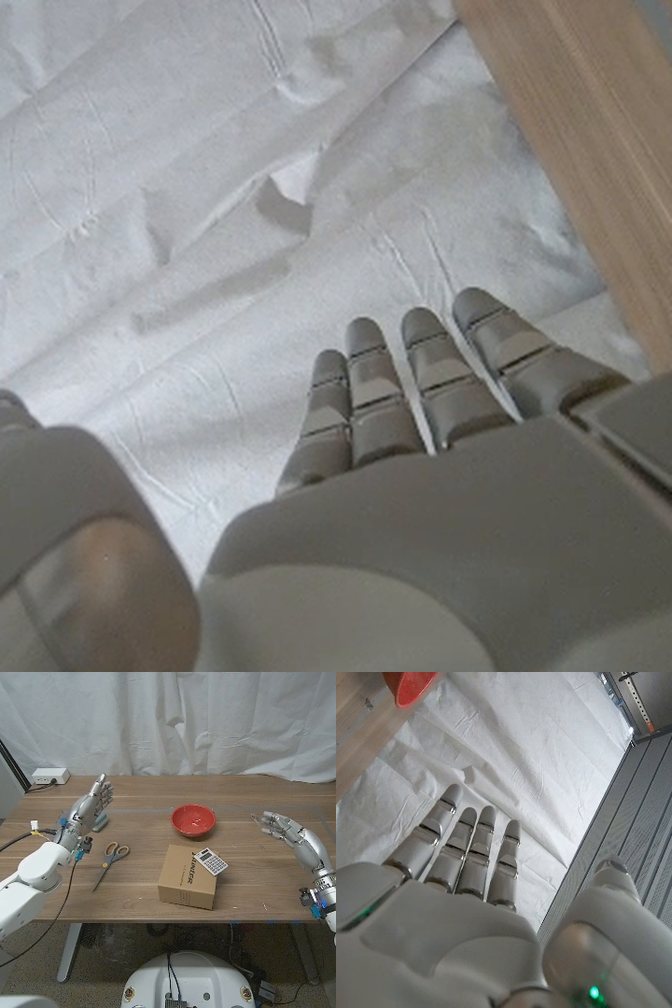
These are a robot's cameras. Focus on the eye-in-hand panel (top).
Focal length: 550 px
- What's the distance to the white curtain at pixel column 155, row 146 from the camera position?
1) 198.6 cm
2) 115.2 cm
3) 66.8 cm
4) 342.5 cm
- 3
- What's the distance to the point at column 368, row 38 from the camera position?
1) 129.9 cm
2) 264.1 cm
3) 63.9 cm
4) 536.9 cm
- 3
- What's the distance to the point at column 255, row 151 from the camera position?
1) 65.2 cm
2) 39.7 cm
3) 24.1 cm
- 1
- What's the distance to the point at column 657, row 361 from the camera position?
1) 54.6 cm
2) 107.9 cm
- 1
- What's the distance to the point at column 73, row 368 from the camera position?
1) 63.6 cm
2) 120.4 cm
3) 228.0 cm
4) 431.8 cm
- 1
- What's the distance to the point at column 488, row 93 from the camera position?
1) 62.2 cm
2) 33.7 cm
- 1
